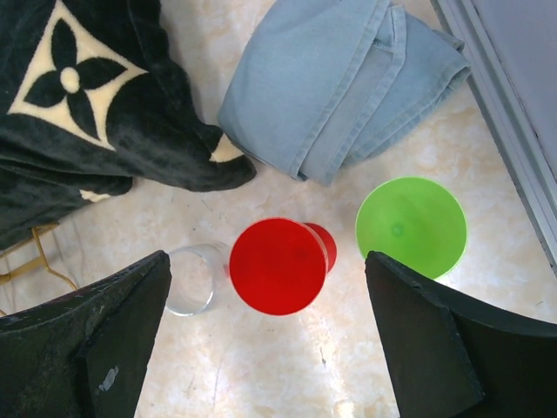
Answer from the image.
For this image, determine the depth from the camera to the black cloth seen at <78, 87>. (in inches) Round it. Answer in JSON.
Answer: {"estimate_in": 14}
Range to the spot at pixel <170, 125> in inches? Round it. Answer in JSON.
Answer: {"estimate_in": 15}
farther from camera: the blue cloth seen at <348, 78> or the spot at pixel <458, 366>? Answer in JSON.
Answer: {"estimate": "blue cloth seen at <348, 78>"}
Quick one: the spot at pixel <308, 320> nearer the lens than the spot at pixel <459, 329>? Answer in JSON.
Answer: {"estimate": false}
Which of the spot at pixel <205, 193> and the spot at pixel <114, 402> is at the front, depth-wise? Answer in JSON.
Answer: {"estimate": "spot at pixel <114, 402>"}
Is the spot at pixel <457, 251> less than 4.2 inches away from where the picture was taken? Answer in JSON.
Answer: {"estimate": false}
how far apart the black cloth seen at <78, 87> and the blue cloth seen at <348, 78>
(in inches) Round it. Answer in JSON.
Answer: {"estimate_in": 12}
